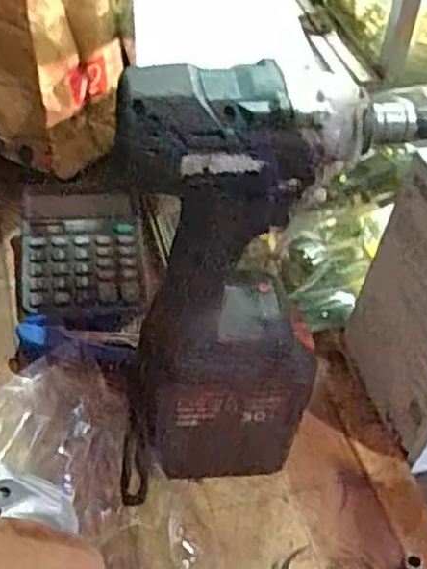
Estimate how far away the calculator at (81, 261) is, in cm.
71.4
